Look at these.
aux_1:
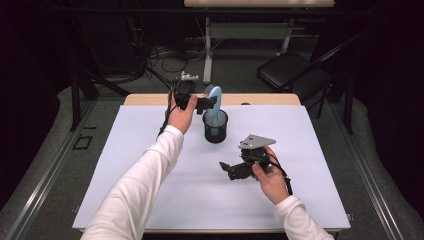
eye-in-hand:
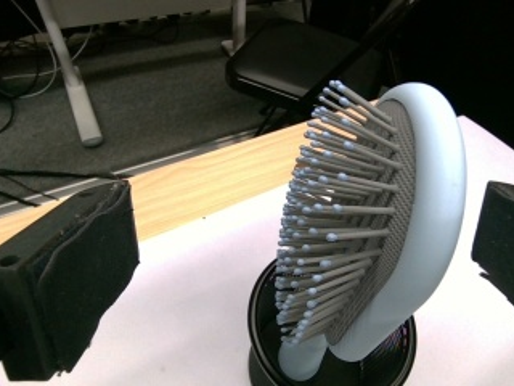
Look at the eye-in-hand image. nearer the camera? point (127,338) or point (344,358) point (344,358)
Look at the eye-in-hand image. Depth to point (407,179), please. 8.4 cm
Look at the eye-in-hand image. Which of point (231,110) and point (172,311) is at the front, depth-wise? point (172,311)
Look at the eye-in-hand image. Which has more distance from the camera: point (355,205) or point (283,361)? point (283,361)
